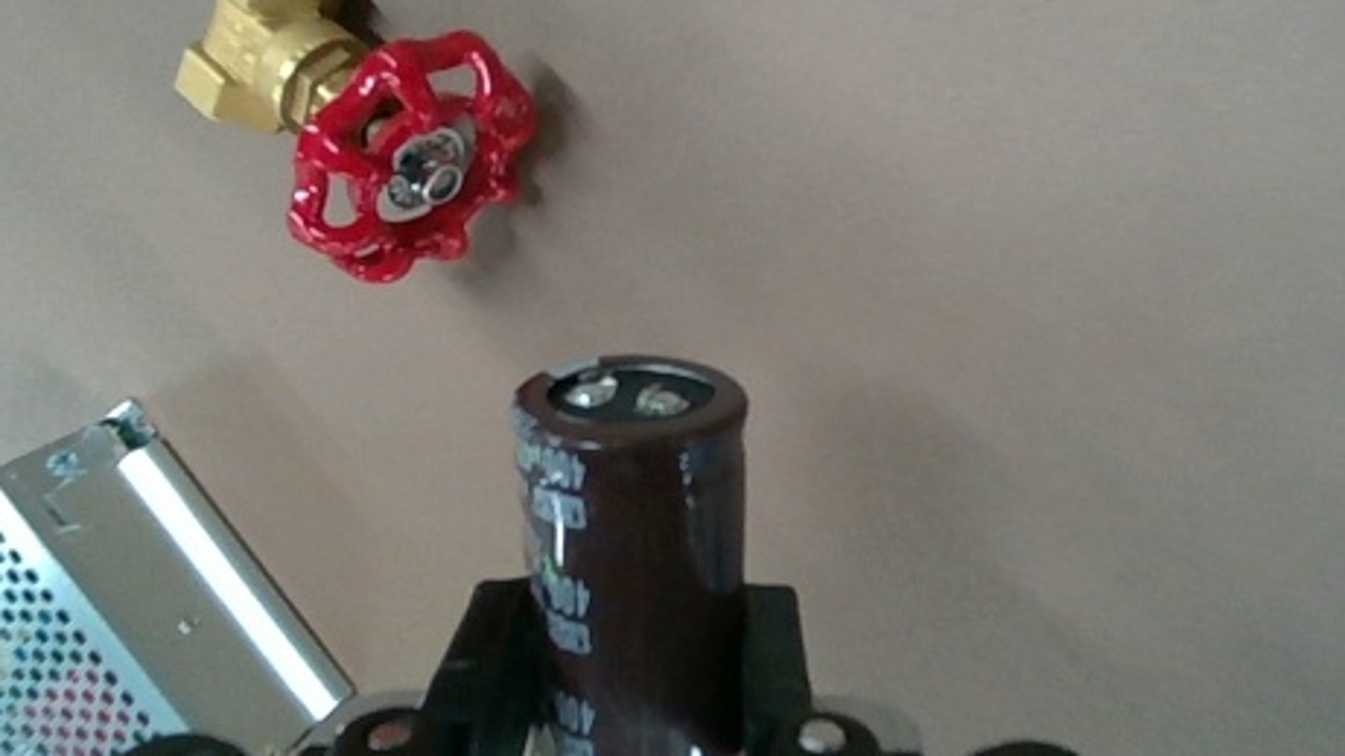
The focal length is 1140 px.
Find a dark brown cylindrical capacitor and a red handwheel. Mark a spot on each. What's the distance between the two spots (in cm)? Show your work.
Dark brown cylindrical capacitor: pixel (628, 599), depth ~ 13.8 cm
Red handwheel: pixel (360, 118), depth ~ 19.4 cm
Offset in the image plane ~ 8.3 cm
Depth offset = 19.4 - 13.8 = 5.6 cm
Total distance = sqrt(offset in the image plane**2 + depth offset**2) = sqrt(8.3**2 + 5.6**2) = 10.0 cm
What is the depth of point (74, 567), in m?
0.260
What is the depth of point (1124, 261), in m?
0.203
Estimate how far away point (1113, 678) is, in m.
0.223
